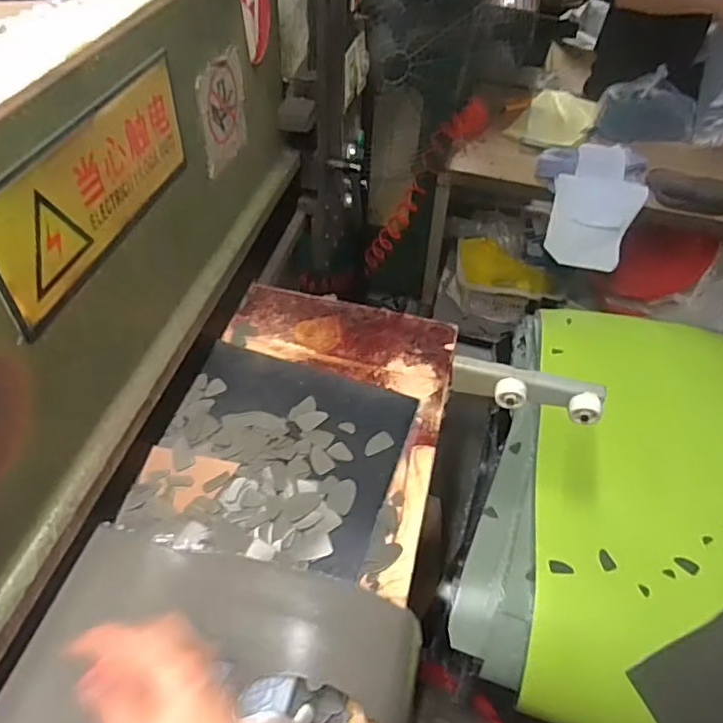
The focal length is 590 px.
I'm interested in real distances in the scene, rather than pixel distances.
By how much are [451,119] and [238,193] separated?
0.943 meters

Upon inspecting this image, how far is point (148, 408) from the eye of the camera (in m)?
0.592

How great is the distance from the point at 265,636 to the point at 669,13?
1.713 metres

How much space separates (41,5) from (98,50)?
10.3cm

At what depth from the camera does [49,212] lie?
1.420 feet

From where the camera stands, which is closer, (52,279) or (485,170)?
(52,279)

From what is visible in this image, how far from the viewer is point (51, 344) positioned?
0.463 m

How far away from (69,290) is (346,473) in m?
0.327

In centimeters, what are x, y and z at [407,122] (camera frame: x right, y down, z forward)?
(11.8, -60.2, 151.4)

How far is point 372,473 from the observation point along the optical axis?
25.28 inches

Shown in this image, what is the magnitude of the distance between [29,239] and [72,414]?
0.158 m

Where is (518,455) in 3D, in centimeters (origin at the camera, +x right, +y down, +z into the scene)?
(30.2, 18.2, 110.9)

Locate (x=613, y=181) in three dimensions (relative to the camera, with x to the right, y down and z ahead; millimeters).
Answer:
(593, -420, 1384)

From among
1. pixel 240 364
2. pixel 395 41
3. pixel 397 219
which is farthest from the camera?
pixel 397 219

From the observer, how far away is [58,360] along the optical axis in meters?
0.476

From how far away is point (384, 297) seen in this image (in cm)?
213.7

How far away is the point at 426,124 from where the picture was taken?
1.593m

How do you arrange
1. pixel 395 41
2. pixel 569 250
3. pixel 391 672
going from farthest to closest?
pixel 569 250 → pixel 395 41 → pixel 391 672

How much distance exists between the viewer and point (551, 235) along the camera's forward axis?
1.377 m

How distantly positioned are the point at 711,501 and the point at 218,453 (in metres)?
0.835

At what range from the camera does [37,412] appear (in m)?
0.462

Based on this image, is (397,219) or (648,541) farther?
(397,219)
